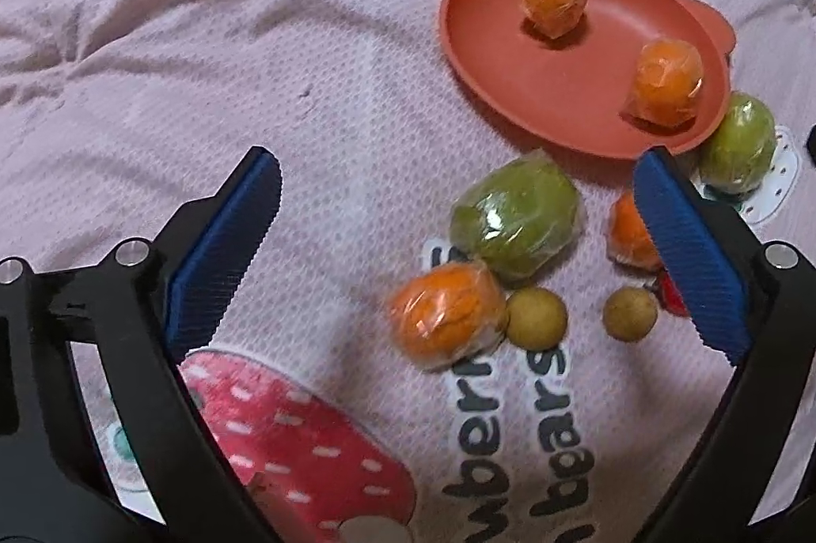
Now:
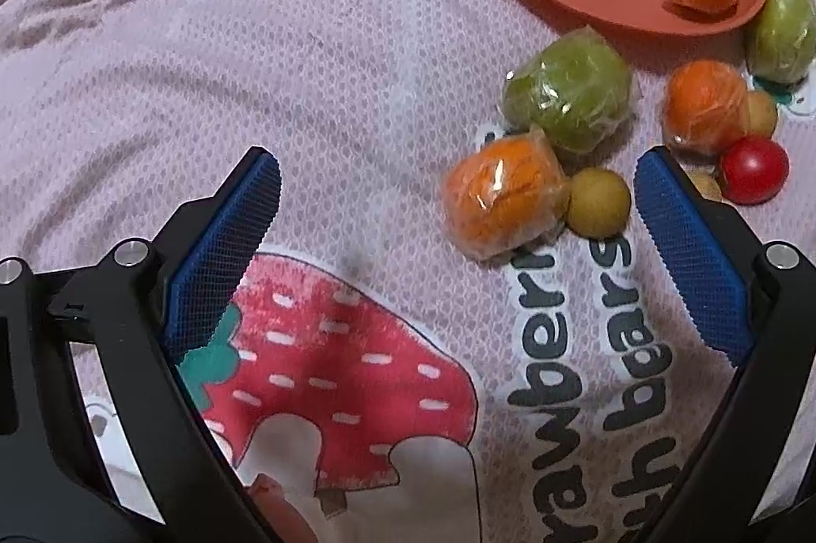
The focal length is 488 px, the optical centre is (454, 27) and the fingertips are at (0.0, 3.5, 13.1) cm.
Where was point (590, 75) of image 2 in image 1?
[536, 207]
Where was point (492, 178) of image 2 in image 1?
[433, 308]
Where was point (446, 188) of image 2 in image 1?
[391, 307]
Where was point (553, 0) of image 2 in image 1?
[507, 118]
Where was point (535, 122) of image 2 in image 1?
[478, 252]
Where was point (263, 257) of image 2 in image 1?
[222, 355]
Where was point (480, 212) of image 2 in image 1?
[421, 336]
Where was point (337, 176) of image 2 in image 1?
[290, 286]
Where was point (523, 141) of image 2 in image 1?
[465, 272]
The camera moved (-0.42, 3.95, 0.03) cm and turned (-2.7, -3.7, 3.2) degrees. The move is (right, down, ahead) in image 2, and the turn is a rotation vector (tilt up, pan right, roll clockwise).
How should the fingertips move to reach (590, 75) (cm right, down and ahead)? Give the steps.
Match in image 1: (536, 207)
Lens distortion: too large to triangulate
Depth by eye ≈ 17.2 cm
Right of the camera ≈ 5.0 cm
Down from the camera ≈ 1.7 cm
From the fingertips = (right, down, depth) − fingertips = (5.0, 1.7, 17.2) − (0.0, 3.5, 13.1) = (5.0, -1.8, 4.1) cm
Between the fingers? no
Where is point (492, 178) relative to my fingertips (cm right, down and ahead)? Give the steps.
Match in image 1: (433, 308)
Lens distortion: too large to triangulate
Depth by eye ≈ 14.6 cm
Right of the camera ≈ 1.2 cm
Down from the camera ≈ 4.7 cm
From the fingertips = (right, down, depth) − fingertips = (1.2, 4.7, 14.6) − (0.0, 3.5, 13.1) = (1.2, 1.2, 1.5) cm
Between the fingers? maybe
